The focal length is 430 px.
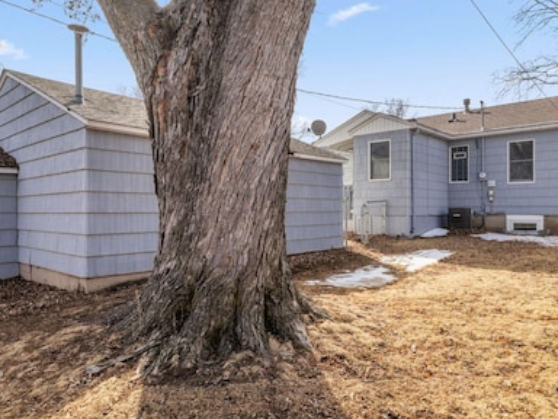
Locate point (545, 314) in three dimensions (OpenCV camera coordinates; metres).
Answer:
(2.87, 1.13, 4.58)

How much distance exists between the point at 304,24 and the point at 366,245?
334 inches

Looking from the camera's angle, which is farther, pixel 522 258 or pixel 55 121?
pixel 522 258

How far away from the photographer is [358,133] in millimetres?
13317

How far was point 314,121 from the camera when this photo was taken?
12317 mm

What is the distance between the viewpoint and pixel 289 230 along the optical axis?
871cm

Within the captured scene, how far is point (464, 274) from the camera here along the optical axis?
23.1ft

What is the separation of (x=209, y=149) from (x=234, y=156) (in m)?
0.19

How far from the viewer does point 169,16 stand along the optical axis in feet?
10.7

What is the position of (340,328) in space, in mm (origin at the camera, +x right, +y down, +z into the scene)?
(533, 1023, 3680)

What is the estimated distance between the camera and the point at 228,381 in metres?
2.67

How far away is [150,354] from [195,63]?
210 cm

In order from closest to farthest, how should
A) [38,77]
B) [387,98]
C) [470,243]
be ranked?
[38,77]
[470,243]
[387,98]

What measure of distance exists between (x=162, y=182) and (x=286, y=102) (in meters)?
1.14

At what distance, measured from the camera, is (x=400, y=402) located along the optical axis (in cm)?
261

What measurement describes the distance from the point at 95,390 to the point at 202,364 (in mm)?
701

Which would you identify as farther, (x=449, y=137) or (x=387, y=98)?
(x=387, y=98)

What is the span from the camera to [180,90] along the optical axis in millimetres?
3122

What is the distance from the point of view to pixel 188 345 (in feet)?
9.75

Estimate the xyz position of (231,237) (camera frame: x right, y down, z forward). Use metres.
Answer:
(-0.34, 0.20, 3.08)

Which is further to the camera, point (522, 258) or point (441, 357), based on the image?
point (522, 258)

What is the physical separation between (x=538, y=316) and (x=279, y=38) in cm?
391

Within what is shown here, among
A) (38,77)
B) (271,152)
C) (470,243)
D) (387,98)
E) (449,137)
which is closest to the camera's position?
(271,152)
